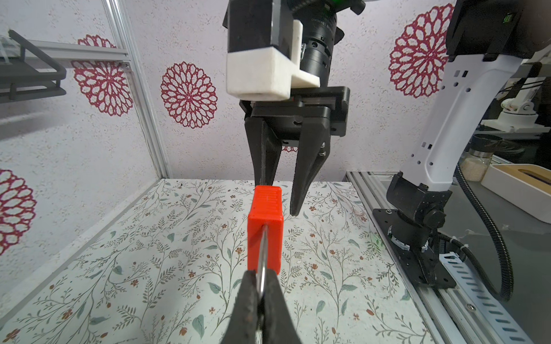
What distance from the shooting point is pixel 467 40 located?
0.278 metres

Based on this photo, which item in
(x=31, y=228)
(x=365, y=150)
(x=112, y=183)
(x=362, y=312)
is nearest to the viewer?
(x=362, y=312)

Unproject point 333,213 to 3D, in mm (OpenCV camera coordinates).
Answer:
(202, 110, 525)

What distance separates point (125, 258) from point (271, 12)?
53.5 centimetres

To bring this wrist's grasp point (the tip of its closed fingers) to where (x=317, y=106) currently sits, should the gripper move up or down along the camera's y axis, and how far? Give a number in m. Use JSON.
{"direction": "up", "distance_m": 0.103}

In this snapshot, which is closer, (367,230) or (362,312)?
(362,312)

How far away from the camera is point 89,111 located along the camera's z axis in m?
0.536

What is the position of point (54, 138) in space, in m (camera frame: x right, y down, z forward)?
(-0.483, -0.069, 0.456)

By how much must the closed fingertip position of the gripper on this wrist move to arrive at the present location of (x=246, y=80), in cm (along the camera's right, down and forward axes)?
(-0.6, -9.7, 1.2)

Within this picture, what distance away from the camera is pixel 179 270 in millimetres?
407

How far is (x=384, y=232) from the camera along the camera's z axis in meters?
0.449

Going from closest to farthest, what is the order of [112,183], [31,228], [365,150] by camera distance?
[31,228] < [112,183] < [365,150]

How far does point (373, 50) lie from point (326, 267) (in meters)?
0.566

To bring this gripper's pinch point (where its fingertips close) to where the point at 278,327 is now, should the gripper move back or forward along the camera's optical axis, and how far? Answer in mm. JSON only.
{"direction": "back", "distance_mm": 34}

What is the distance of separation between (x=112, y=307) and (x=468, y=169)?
3.248 ft

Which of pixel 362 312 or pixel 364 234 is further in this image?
pixel 364 234

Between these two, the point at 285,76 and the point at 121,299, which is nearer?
the point at 285,76

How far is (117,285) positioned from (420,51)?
91.7cm

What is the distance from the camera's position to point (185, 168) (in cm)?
80.4

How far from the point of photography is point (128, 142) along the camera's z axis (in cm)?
66.5

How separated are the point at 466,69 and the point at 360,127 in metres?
0.373

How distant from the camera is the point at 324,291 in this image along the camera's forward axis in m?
0.350

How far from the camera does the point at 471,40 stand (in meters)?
0.274

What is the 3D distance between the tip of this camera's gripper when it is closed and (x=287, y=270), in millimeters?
333

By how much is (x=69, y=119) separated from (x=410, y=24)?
92.0cm

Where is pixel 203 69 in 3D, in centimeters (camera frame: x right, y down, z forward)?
(-18.1, -30.7, 63.3)

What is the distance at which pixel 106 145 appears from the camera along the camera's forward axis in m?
0.583
